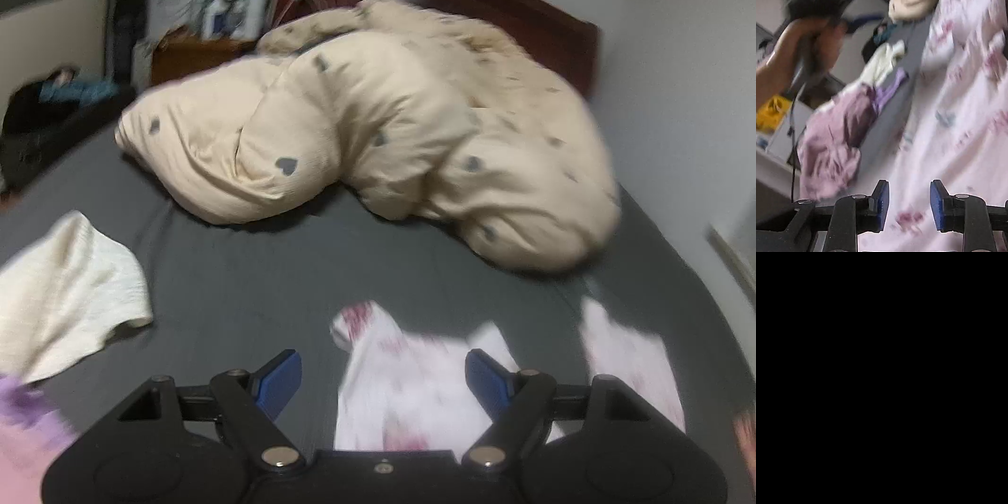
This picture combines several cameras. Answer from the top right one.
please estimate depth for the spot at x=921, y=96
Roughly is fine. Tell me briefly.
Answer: The camera is 0.37 m from the spot at x=921, y=96.
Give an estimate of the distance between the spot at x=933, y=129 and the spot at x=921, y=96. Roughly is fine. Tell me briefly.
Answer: Around 0.10 m.
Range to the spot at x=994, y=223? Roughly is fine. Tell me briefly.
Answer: I'd say 0.08 m.
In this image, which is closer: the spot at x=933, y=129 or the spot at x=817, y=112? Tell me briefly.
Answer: It's the spot at x=933, y=129.
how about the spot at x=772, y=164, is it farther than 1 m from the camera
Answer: yes
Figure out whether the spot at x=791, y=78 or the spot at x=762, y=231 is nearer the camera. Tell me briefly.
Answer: the spot at x=762, y=231
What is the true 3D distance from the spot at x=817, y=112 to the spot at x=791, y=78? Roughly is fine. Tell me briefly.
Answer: Roughly 0.43 m in a straight line.
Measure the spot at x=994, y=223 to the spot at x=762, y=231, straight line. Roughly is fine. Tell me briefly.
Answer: Around 0.08 m, point to point.
